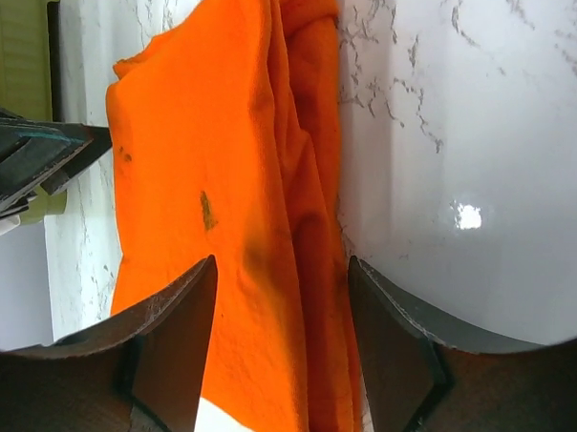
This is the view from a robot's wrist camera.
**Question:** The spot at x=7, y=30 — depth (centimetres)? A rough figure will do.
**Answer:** 42 cm

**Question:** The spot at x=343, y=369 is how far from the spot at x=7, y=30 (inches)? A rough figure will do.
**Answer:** 20 in

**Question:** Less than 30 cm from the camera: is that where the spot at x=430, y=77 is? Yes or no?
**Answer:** yes

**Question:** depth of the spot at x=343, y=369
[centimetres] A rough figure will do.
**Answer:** 14 cm

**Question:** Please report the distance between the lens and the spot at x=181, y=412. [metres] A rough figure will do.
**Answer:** 0.10 m

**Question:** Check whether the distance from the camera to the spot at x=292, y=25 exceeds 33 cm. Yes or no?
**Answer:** no

